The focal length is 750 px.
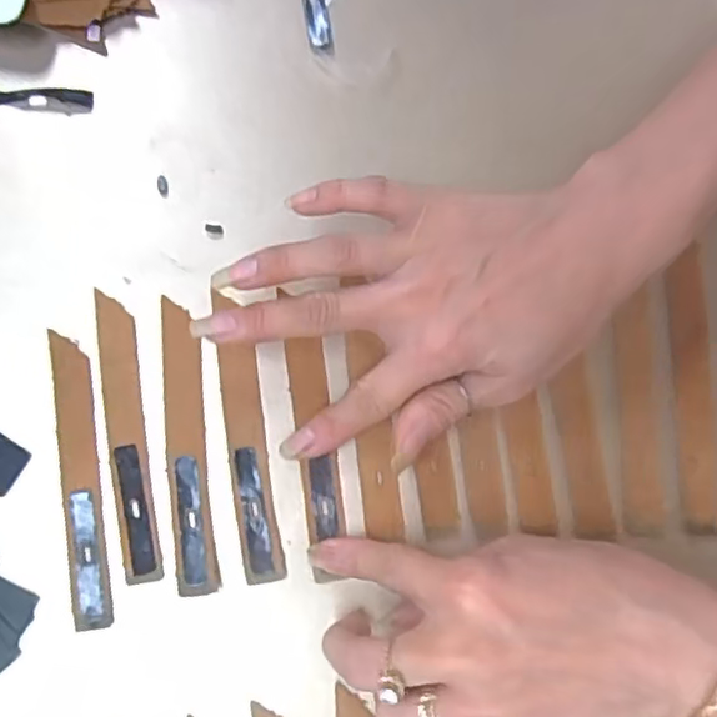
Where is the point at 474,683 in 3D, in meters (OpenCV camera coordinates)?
(0.038, 0.110, 0.254)

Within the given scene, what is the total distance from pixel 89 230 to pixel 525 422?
0.213m

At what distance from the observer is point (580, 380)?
335 millimetres

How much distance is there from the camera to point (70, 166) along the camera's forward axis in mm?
340

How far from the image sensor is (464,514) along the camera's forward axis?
32.6cm

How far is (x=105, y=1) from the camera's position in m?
0.346

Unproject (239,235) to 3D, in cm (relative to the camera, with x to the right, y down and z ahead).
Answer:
(-5.5, -5.6, 34.3)

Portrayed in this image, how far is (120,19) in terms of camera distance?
35.3 centimetres

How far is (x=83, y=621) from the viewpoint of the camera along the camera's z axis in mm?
297

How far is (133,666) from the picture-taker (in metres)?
0.299

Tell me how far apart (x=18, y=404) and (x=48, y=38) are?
17.4cm

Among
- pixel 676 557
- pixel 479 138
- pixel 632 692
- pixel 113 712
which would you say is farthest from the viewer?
pixel 479 138

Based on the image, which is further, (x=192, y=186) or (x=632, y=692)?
(x=192, y=186)

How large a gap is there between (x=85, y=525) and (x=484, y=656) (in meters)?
0.169

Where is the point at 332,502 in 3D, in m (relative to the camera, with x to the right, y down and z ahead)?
(-0.011, 0.062, 0.321)

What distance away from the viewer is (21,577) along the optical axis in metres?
0.303

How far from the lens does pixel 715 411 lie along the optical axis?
0.343 metres

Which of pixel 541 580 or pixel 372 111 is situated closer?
pixel 541 580

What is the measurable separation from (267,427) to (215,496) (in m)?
0.037

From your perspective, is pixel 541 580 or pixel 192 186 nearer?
pixel 541 580

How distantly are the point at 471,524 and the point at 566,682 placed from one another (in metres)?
0.083

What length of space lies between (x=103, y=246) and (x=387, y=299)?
135 millimetres

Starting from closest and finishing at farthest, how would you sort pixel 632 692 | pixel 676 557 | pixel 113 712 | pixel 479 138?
pixel 632 692, pixel 113 712, pixel 676 557, pixel 479 138
